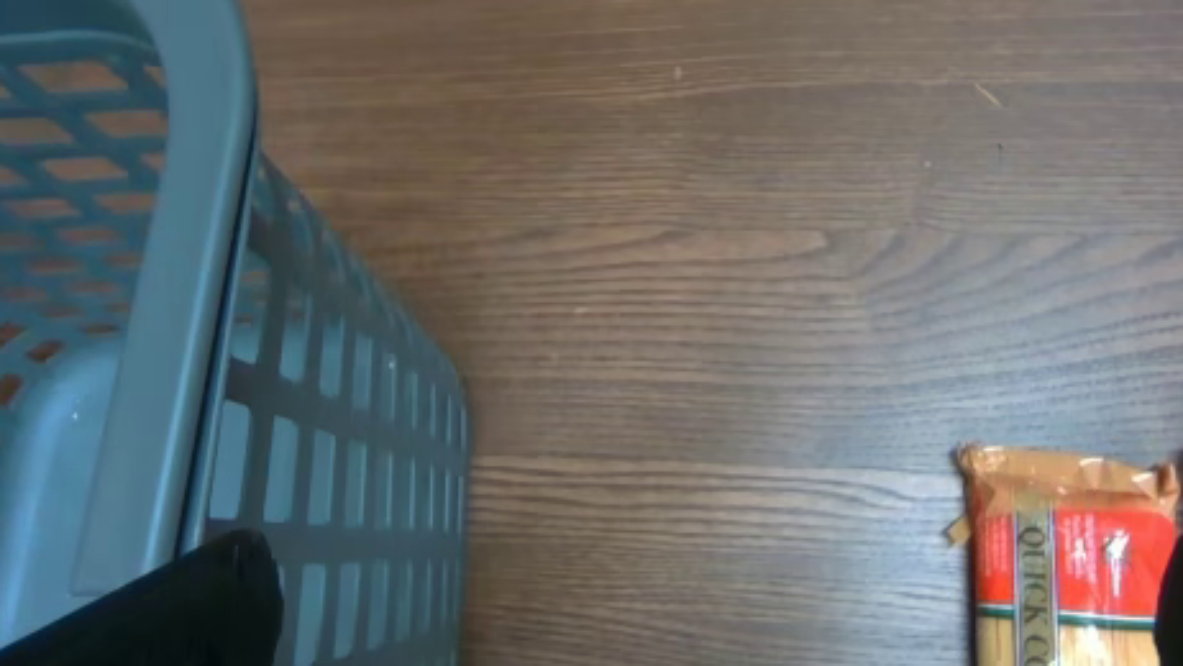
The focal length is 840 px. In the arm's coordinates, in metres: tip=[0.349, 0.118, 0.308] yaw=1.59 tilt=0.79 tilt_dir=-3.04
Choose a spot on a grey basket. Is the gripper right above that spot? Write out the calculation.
Grey basket: pixel (170, 382)
Spot straight below the gripper: (757, 575)
Error right in the image ≈ -0.099 m
Error up in the image ≈ 0.032 m
Image right, in the arm's axes = (cos(yaw), sin(yaw)) = (cos(1.59), sin(1.59)) = (-0.019, 1.000)
Image up, in the arm's axes = (-sin(yaw), cos(yaw)) = (-1.000, -0.019)
Move = error right · image right + error up · image up = -0.099 · (-0.019, 1.000) + 0.032 · (-1.000, -0.019) = (-0.030, -0.100) m
Target = tip + move = (0.349, 0.118) + (-0.030, -0.100) = (0.319, 0.018) m
Distance to move = √((-0.030)² + (-0.100)²) = 0.104 m
Lined up (within 0.02 m)? 0.104 ≥ 0.02, so no
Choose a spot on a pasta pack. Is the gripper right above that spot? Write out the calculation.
Pasta pack: pixel (1074, 534)
Spot straight below the gripper: (757, 575)
Error right in the image ≈ 0.136 m
Error up in the image ≈ 0.017 m
Image right, in the arm's axes = (cos(yaw), sin(yaw)) = (cos(1.59), sin(1.59)) = (-0.019, 1.000)
Image up, in the arm's axes = (-sin(yaw), cos(yaw)) = (-1.000, -0.019)
Move = error right · image right + error up · image up = 0.136 · (-0.019, 1.000) + 0.017 · (-1.000, -0.019) = (-0.020, 0.136) m
Target = tip + move = (0.349, 0.118) + (-0.020, 0.136) = (0.329, 0.254) m
Distance to move = √((-0.020)² + 0.136²) = 0.137 m
Lined up (within 0.02 m)? 0.137 ≥ 0.02, so no
